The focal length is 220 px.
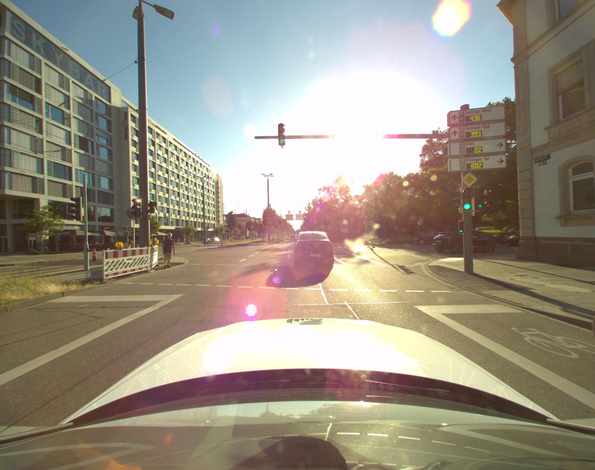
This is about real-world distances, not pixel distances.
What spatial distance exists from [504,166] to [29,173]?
54.2m

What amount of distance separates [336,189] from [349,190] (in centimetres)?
487

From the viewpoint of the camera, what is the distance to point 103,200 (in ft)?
149

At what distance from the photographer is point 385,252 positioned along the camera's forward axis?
17375 millimetres

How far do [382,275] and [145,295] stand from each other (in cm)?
752

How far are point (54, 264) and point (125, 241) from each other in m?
31.5

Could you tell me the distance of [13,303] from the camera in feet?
16.4

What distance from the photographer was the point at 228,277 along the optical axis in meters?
8.13

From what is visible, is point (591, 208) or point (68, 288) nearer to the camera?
point (68, 288)

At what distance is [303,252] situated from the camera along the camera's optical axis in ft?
32.7

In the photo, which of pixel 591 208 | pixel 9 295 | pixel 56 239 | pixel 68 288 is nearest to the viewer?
pixel 9 295

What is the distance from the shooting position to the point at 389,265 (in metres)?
10.5

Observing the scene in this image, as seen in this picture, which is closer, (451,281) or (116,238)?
(451,281)

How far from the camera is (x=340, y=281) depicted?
7.49 metres

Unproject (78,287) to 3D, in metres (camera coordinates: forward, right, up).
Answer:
(6.63, -6.64, -1.59)

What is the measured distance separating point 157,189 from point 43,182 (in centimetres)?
2500

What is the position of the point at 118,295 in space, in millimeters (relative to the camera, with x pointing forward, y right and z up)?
(5988, -4919, -1636)

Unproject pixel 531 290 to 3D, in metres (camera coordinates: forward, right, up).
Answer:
(5.65, 5.82, -1.41)

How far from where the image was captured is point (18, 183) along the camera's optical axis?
31913mm

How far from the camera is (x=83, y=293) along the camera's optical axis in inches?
245

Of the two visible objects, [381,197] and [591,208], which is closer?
[591,208]

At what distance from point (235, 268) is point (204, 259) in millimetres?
5421

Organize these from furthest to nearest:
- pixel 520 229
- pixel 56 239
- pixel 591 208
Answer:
1. pixel 56 239
2. pixel 520 229
3. pixel 591 208
